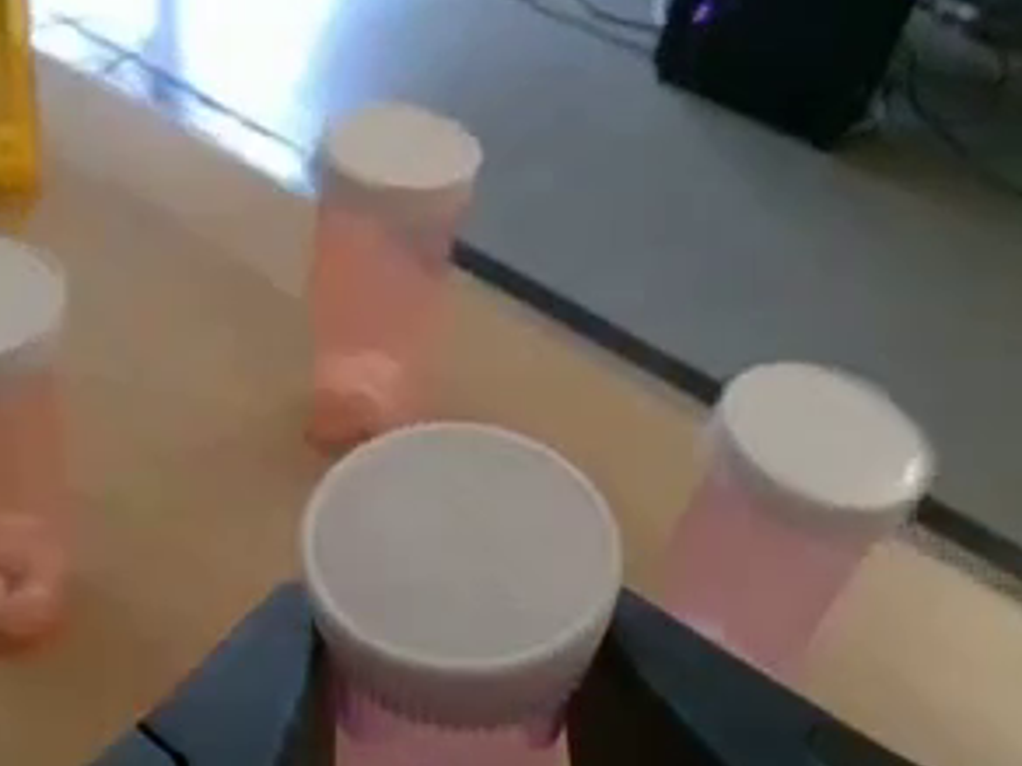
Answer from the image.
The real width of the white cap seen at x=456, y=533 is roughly 2.5 cm.
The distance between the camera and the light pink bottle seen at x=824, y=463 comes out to 13.8 cm.
